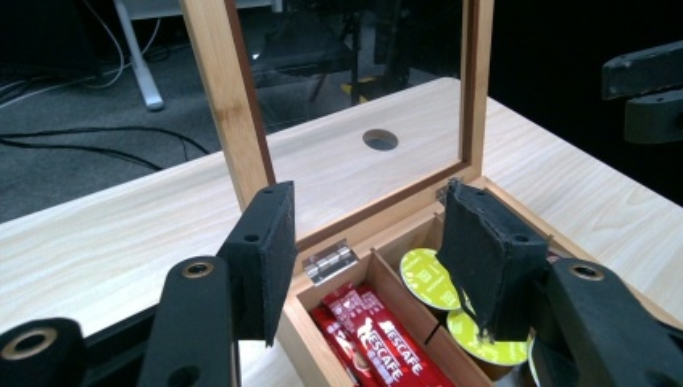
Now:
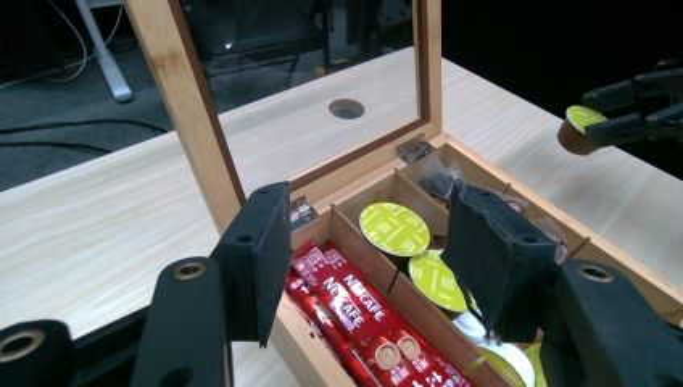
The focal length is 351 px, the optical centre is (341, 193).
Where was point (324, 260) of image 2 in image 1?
[362, 305]
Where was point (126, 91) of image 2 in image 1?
[158, 100]
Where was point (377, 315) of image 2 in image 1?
[415, 368]
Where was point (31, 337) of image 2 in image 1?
on the gripper
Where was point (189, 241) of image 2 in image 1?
hidden
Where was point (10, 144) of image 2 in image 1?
[47, 146]
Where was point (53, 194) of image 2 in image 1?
[96, 213]
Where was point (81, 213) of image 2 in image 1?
[121, 234]
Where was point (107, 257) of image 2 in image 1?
[144, 281]
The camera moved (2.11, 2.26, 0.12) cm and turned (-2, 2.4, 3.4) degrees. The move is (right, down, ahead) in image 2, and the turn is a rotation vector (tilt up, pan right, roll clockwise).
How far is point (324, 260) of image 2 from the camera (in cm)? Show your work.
In image 1: (362, 305)
Lens distortion: small
With the camera's turn undone = (362, 305) rotated by (2, -2.4, -3.4) degrees = (353, 290)
Parallax in y = 290 - 260 = 30 px
Pixels from centre = 290 - 193 = 97 px
Depth = (focal length · move down - pixels from centre · move ahead) / parallax = (351 · 2.26 - 97 · 0.12) / 30 = (793.26 - 11.64) / 30 = 781.62 / 30 = 26.1 cm
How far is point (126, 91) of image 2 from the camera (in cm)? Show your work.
In image 1: (158, 100)
Lens distortion: small
With the camera's turn undone = (158, 100) rotated by (2, -2.4, -3.4) degrees = (131, 96)
Parallax in x = 131 - 126 = 5 px, too small to triangulate
Depth by eye ≈ 150.9 cm
